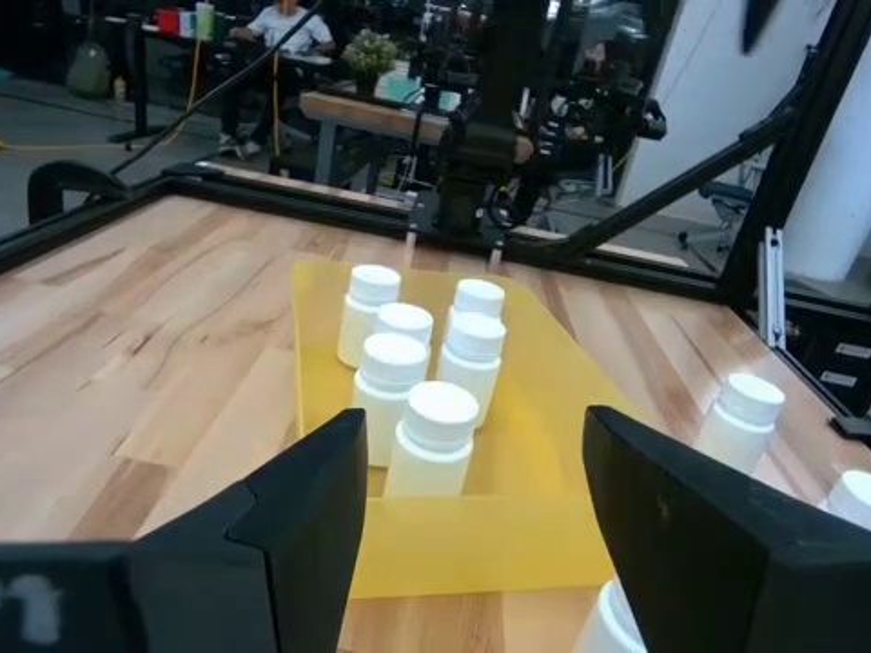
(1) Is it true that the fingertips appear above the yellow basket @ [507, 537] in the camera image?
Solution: Yes.
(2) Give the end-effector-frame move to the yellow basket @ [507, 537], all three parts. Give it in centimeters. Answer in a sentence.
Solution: For the jaws to reach the yellow basket @ [507, 537], they need to travel 2.4 centimeters to the right, 11.7 centimeters down and 11.5 centimeters forward.
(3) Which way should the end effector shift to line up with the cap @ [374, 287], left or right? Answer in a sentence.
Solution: For alignment with the cap @ [374, 287], the direction of travel is left.
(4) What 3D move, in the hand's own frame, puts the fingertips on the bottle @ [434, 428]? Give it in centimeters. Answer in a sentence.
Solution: Move the gripper 0.8 centimeters to the left, 8.0 centimeters down and 14.6 centimeters forward.
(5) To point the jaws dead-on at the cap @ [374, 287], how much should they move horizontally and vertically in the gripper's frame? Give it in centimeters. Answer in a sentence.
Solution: It's 4.9 centimeters to the left and 5.5 centimeters down in the gripper's frame.
